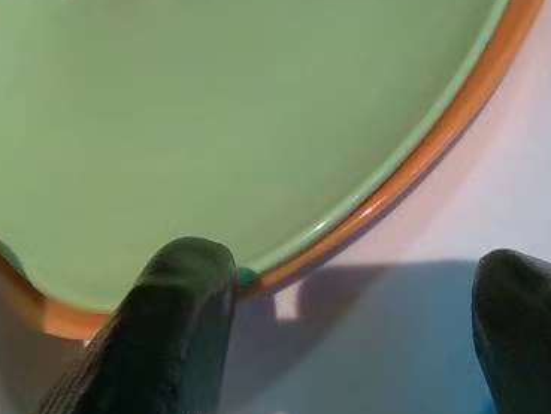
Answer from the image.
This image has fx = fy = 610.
how far apart the surface at <97, 2> and the surface at <23, 295>
Round it.
6 in
how far apart the surface at <245, 70> and the surface at <344, 281>
Round it.
3 in
how far apart the surface at <179, 123> and the surface at <374, 363>
Round it.
4 in
Is the surface at <245, 70> further back in the scene than the surface at <374, 363>? Answer yes or no.
yes
Between the surface at <344, 281> and the surface at <97, 2>, which is nearer the lens?
the surface at <344, 281>
Tell me if the surface at <144, 82> is beyond 4.4 in from the camera. Answer yes or no.
yes
How far away does the surface at <179, 123> sit from the point where this was shot? Round it.
7 in
